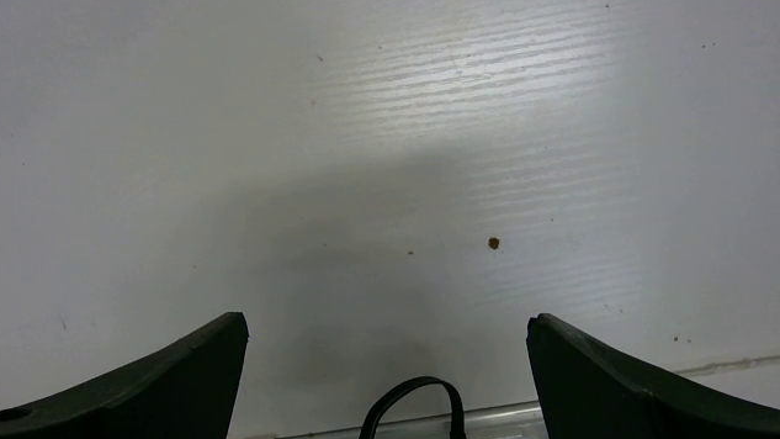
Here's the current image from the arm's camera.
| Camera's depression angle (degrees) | 80 |
